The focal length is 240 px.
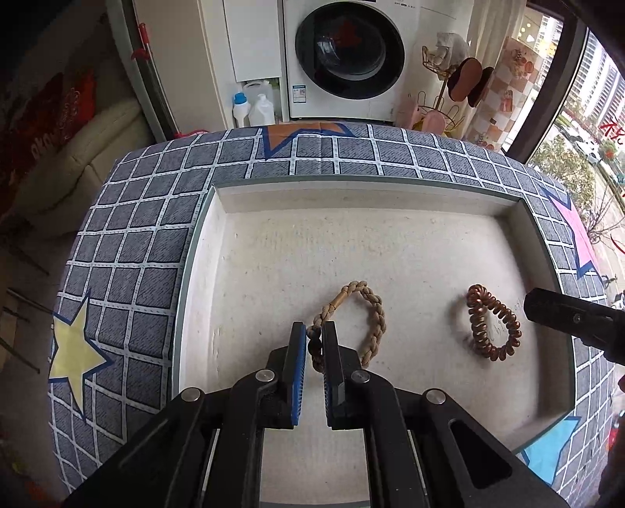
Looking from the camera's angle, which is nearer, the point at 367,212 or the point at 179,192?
the point at 367,212

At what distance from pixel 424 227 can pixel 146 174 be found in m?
0.308

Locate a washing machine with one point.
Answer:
(348, 59)

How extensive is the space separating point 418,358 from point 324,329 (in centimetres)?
7.3

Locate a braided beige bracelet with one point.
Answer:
[375,313]

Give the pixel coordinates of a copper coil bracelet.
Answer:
(494,324)

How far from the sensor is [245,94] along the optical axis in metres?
0.940

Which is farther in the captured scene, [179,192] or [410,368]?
[179,192]

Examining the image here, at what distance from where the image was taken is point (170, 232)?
0.614 ft

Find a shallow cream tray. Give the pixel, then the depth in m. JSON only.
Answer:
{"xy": [352, 250], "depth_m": 0.174}

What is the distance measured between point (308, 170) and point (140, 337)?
0.206 meters

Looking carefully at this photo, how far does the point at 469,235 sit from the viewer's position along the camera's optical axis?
0.182 meters

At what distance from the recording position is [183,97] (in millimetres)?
655

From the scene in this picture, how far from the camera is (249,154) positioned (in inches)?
8.97

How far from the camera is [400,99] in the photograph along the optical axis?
98.3 cm

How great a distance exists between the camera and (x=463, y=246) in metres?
0.177

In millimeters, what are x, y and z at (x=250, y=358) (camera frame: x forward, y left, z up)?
(141, 41, -57)

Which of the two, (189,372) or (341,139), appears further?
(341,139)

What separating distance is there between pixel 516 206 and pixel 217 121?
106.1 centimetres

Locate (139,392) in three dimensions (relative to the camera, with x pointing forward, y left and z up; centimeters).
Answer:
(12.7, 13.2, -9.4)

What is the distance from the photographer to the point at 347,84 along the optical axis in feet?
2.793
